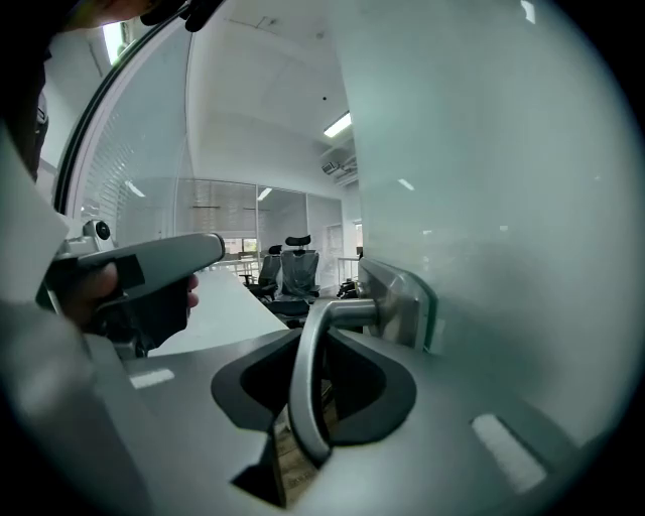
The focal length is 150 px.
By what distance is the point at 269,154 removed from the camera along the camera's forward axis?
3.003 metres

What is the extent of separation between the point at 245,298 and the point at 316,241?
3098 millimetres

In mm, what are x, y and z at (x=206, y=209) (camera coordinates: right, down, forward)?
(-2258, -899, 2504)

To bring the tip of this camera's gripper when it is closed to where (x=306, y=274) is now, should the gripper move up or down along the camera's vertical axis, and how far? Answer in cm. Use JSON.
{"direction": "down", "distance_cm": 19.1}

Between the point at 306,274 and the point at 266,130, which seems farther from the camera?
the point at 266,130

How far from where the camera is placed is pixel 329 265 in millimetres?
4253

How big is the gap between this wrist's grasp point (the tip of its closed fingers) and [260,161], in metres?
3.749

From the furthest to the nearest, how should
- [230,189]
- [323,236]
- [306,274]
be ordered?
[323,236]
[230,189]
[306,274]

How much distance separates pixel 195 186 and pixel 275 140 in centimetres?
206.6

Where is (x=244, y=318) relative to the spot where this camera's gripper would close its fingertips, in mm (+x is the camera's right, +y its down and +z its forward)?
(-376, 265, 572)

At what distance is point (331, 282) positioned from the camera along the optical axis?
4.322 metres

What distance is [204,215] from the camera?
2.493 meters

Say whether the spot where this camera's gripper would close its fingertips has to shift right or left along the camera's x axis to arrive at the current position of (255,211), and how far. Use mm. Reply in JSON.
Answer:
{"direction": "left", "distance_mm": 1405}

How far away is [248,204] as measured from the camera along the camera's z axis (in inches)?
116.53

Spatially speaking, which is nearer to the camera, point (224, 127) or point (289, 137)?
point (224, 127)

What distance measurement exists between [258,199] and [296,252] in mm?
1879

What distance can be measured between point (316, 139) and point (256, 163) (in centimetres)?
166.5

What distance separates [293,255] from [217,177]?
90.53 inches

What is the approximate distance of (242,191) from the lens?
2.860m

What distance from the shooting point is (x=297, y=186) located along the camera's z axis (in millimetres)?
3508

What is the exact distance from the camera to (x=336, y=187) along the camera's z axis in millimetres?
4215

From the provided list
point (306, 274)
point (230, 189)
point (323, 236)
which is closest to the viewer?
point (306, 274)

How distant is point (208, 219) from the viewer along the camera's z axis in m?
2.546

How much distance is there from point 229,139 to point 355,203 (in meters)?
3.529

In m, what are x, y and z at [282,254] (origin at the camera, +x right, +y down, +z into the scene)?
(-0.522, -0.008, 2.011)

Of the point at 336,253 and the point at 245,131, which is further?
the point at 336,253

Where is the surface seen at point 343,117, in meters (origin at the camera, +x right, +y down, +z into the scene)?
(0.312, -1.986, 1.747)
